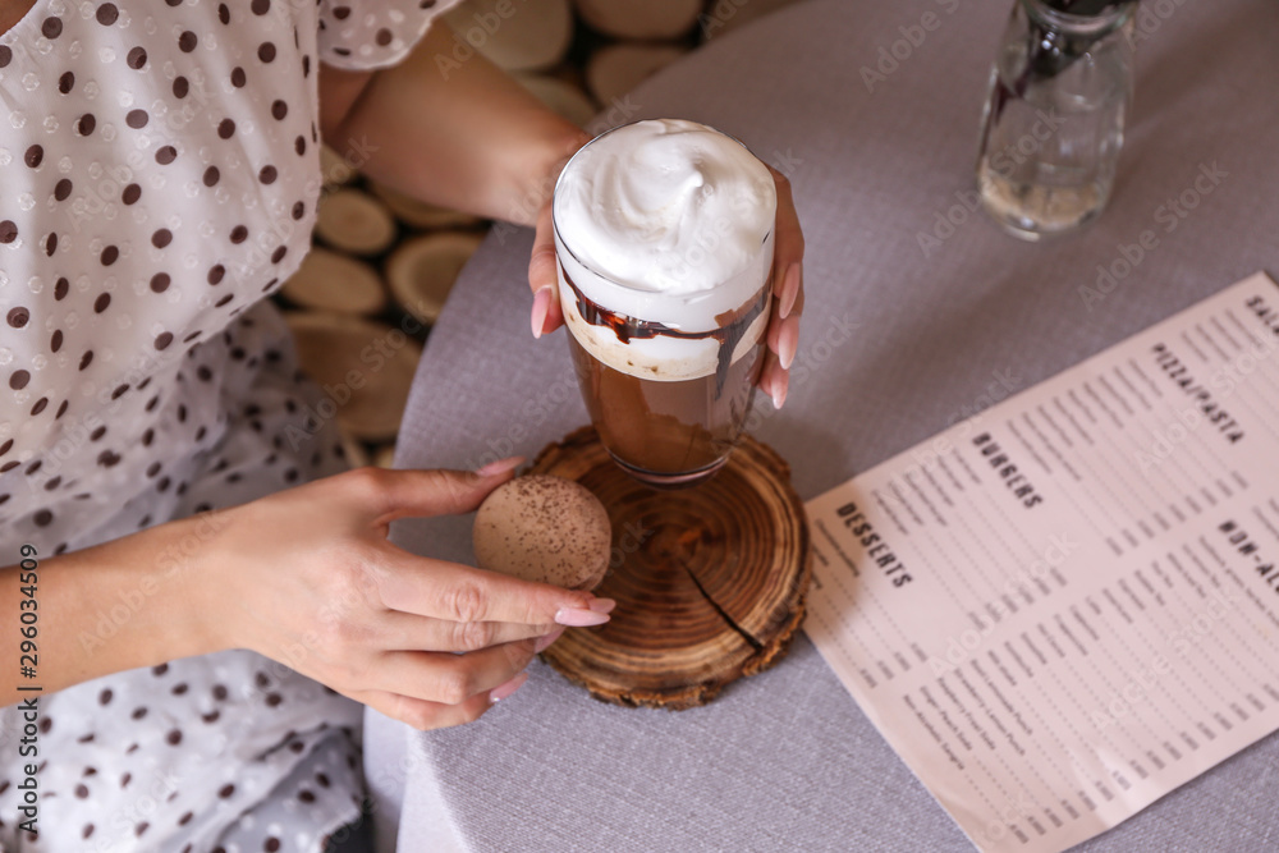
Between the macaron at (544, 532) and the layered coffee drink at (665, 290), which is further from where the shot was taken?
the macaron
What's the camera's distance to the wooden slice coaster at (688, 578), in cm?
about 54.1 centimeters
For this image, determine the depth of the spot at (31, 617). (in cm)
about 53.1 centimeters
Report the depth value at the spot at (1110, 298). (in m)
about 0.605 meters
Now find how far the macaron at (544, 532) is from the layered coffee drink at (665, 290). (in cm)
about 12.6 centimeters
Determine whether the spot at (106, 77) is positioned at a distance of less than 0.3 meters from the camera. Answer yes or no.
no
